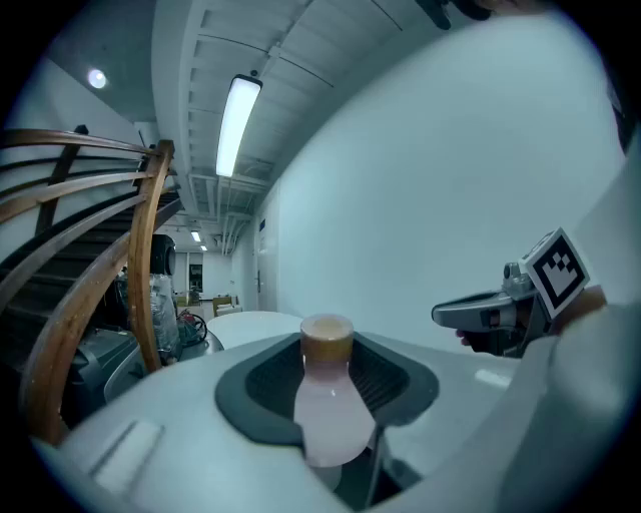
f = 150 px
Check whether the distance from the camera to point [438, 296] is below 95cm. Yes.
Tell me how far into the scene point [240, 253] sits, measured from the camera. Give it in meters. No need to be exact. 3.37m.
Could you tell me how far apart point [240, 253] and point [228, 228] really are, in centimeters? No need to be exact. 67cm.
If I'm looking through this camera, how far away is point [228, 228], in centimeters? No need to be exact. 299cm.
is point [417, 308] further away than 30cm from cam Yes.
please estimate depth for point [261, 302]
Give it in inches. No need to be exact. 74in.
